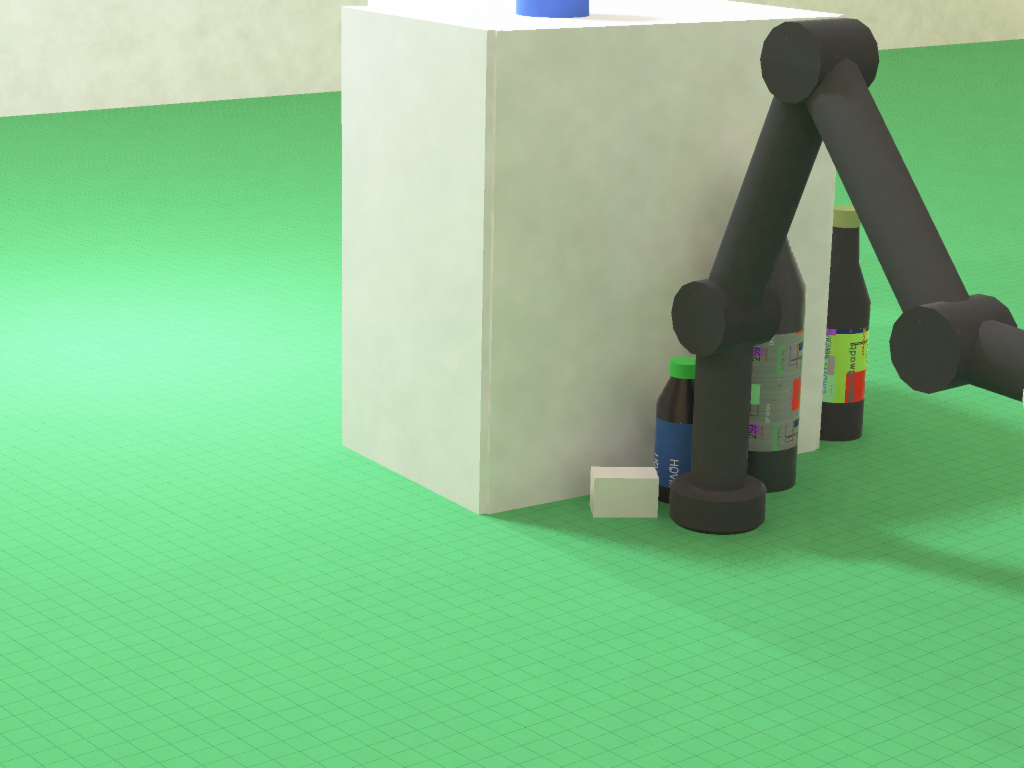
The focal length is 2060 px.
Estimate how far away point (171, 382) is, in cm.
222.6
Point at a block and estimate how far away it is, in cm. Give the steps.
Location: (624, 492)
Opposite edges: (590, 492), (657, 492)
Span in the image = 657 − 590 = 67 px
Actual span ≈ 5.9 cm
Depth = focal length × actual span / span in the image = 2060 × 5.9 / 67 = 181.4 cm
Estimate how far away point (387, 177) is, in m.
1.874
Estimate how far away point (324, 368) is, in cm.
229.7
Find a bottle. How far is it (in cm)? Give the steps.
Location: (845, 333)
Opposite edges: (827, 323), (868, 325)
Span in the image = √((868 − 827)² + (325 − 323)²) = 41 px
Actual span ≈ 4.2 cm
Depth = focal length × actual span / span in the image = 2060 × 4.2 / 41 = 211.0 cm
